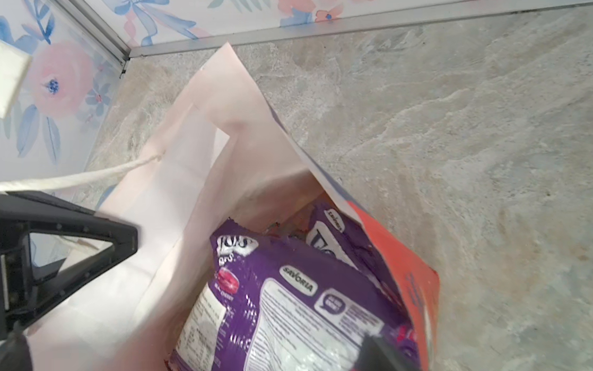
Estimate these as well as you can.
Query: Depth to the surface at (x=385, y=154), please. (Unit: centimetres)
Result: 42.7 centimetres
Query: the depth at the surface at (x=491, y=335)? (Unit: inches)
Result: 13.9 inches
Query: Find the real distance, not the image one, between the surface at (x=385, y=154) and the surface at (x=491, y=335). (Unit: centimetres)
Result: 17.1 centimetres
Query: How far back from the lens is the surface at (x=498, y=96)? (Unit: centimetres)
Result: 41.6 centimetres
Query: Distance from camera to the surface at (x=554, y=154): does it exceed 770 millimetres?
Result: nope
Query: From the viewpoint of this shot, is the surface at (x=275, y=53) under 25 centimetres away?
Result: nope
